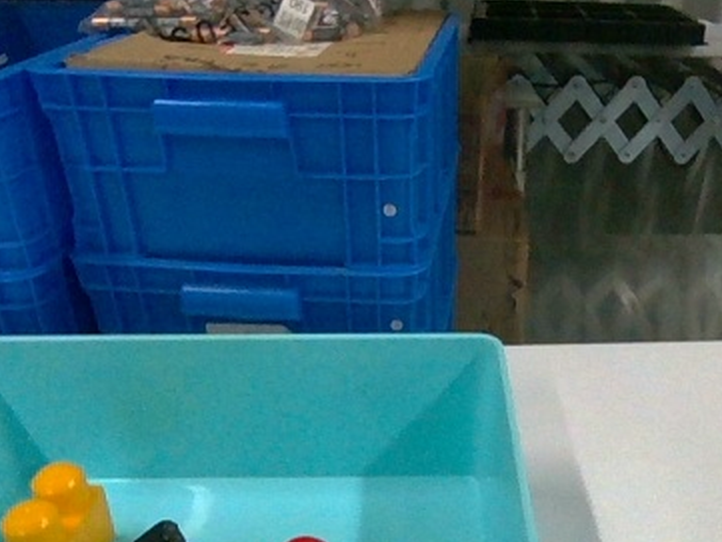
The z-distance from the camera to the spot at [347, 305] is 69.9 cm.
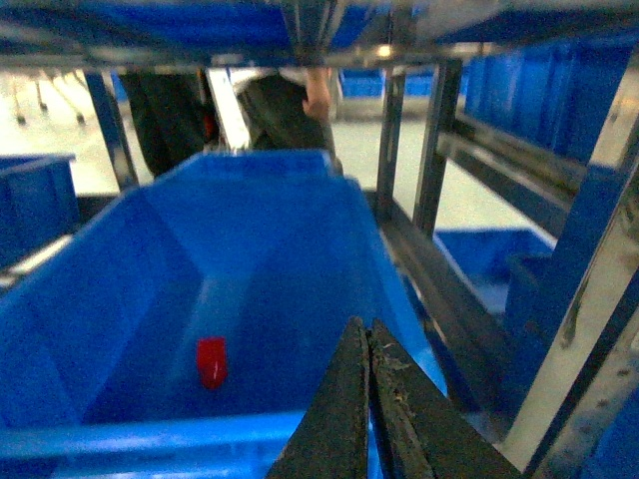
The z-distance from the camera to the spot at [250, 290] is 62.8 cm.
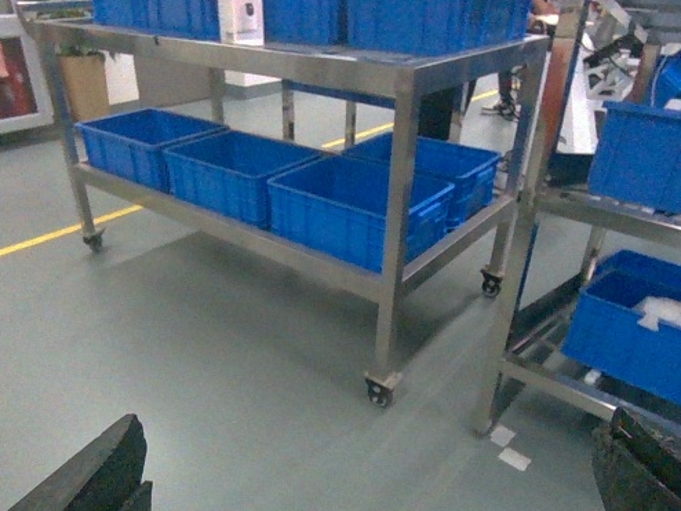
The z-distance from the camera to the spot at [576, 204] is 108.9 cm.
